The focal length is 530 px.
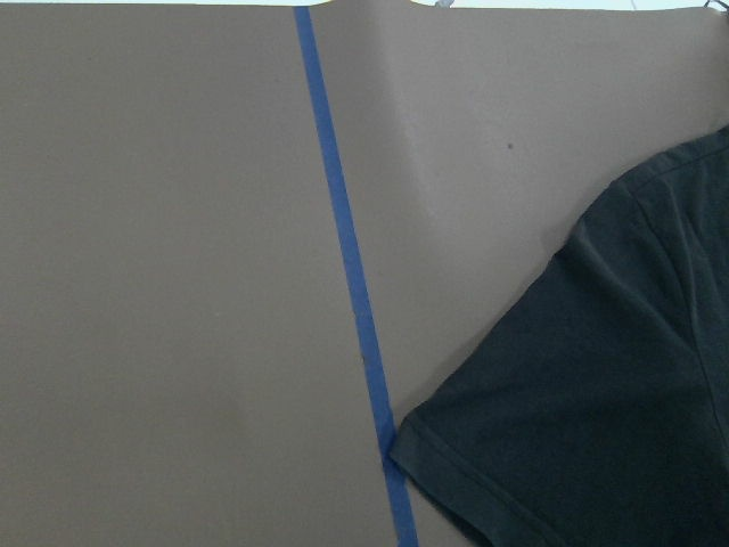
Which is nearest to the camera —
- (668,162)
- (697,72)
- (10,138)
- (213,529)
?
(213,529)

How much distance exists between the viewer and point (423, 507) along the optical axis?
0.850 ft

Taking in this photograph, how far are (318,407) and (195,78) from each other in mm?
205

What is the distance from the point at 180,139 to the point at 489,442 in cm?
23.6

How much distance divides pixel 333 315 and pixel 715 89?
35.7cm

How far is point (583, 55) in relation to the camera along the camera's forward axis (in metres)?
0.389

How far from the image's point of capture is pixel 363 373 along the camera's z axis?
0.275m

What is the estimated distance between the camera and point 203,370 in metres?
0.259

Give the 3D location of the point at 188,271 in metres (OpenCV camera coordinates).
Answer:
(-0.091, -0.002, 0.274)

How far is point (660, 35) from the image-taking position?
1.363 feet

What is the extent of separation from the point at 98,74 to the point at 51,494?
22.2cm

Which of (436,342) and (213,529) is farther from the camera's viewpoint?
(436,342)

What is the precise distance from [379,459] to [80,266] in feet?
0.581

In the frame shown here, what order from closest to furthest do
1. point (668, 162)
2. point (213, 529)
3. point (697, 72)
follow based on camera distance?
1. point (213, 529)
2. point (668, 162)
3. point (697, 72)

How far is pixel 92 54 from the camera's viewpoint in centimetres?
30.5

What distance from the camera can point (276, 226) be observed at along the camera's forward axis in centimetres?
29.3

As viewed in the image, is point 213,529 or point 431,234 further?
point 431,234

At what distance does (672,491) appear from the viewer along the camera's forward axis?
286 mm

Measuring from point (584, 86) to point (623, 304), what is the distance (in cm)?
16.9

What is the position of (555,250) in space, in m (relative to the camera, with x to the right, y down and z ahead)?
(0.118, -0.016, 0.328)

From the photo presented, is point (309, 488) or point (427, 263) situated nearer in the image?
point (309, 488)

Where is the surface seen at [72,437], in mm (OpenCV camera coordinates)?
(-131, 72, 237)

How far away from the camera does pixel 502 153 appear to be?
34.3cm
